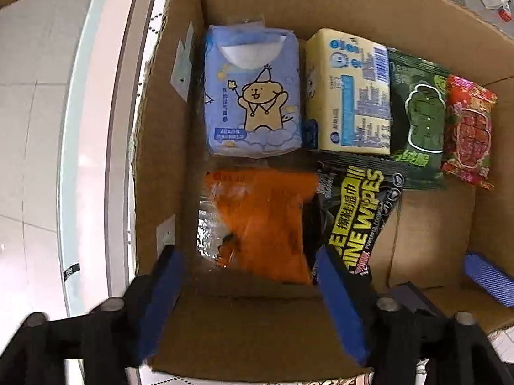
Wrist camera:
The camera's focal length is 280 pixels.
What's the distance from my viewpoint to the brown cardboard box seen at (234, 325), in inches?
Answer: Roughly 7.0 inches
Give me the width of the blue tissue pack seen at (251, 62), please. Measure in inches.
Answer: Roughly 2.6 inches
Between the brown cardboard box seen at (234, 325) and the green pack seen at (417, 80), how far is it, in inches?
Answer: Roughly 9.3 inches
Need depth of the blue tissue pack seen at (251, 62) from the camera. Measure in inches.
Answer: Roughly 7.3 inches
